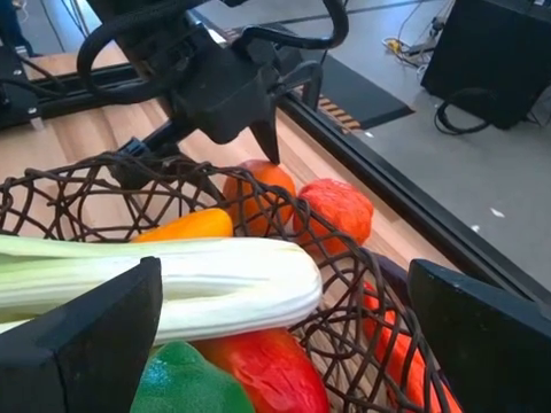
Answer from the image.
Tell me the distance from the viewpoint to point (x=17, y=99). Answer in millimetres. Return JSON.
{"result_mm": 448}

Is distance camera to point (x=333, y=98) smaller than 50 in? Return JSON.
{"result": false}

